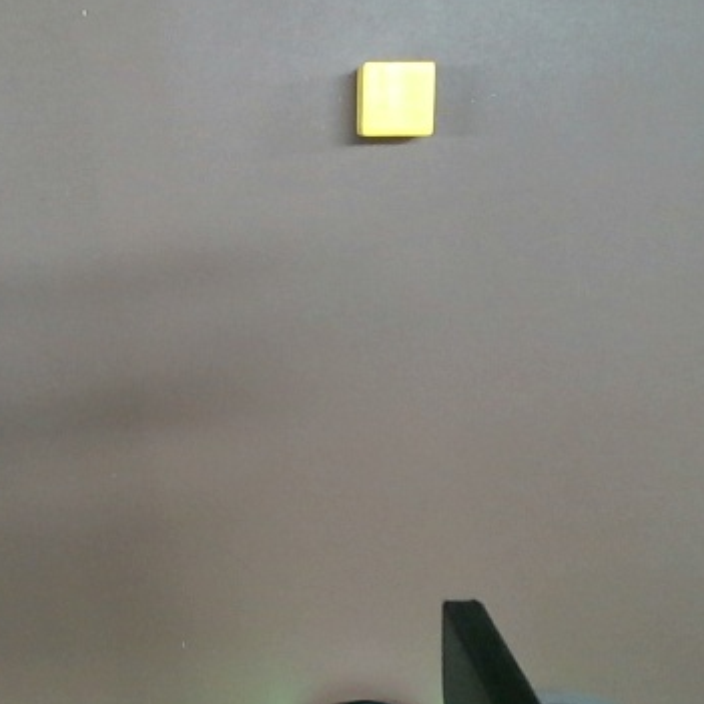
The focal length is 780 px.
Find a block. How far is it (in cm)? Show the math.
Position in the image: (396, 89)
Edge pixels: (358, 99), (434, 99)
Size in the image = 434 - 358 = 76 px
Physical size ≈ 5.3 cm
Distance = focal length · physical size / size in the image = 780 · 5.3 / 76 = 54.4 cm
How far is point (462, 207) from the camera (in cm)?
59.6
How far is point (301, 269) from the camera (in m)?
0.613
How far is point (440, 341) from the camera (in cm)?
62.5
